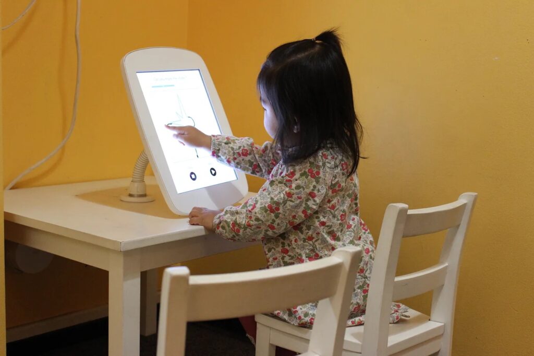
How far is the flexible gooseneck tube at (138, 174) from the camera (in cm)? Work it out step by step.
Endpoints: (143, 150), (149, 202)
Physical size ≈ 13.1 cm
Size in the image = √((149 − 143)² + (202 − 150)²) = 52 px
Focal length ≈ 610 px
Depth = focal length × physical size / size in the image = 610 × 13.1 / 52 = 153.7 cm
